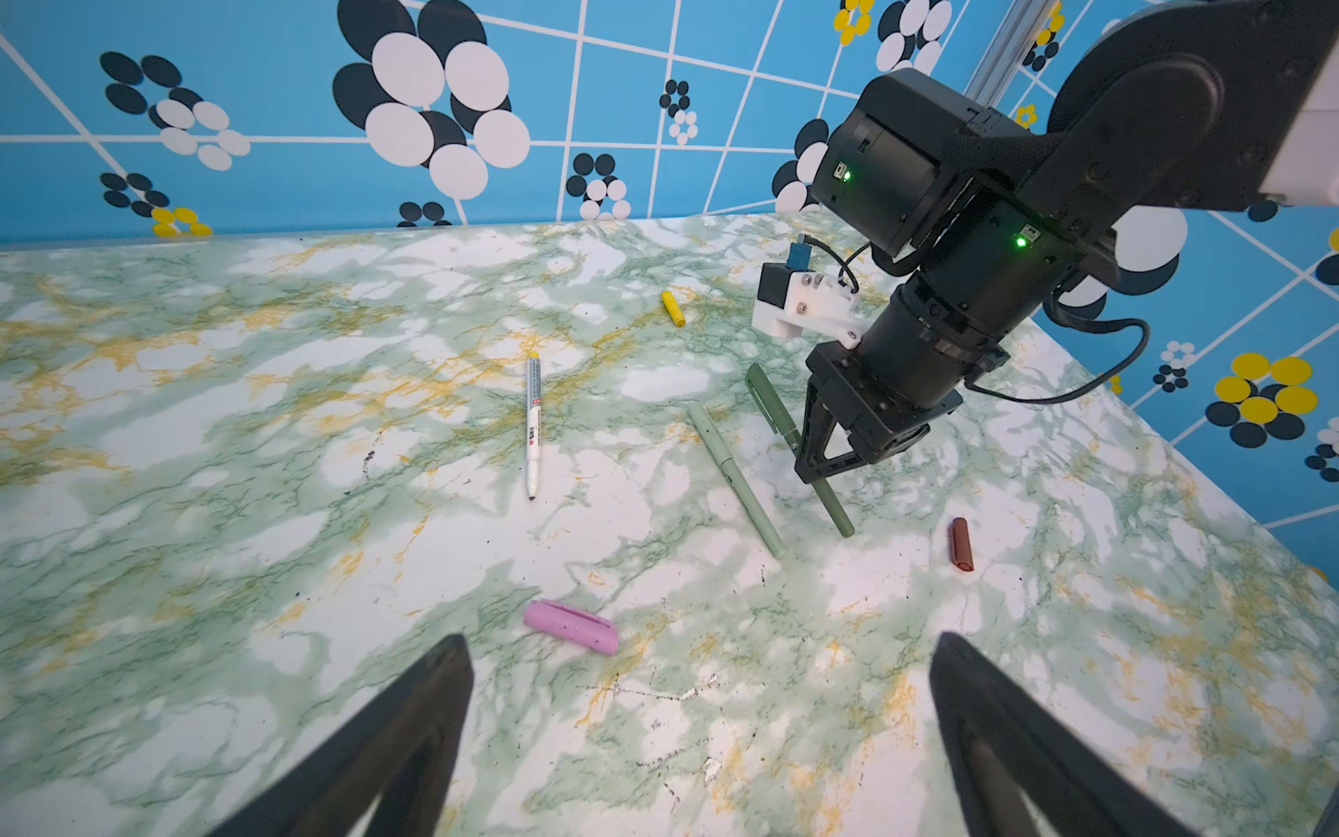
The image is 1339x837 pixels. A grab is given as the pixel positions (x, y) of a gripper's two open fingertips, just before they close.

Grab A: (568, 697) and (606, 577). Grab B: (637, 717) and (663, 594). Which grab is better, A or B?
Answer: A

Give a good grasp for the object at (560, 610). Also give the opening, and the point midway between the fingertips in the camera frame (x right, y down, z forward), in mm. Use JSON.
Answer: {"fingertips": [[517, 606], [631, 648]], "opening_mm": 73, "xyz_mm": [-76, 136, 285]}

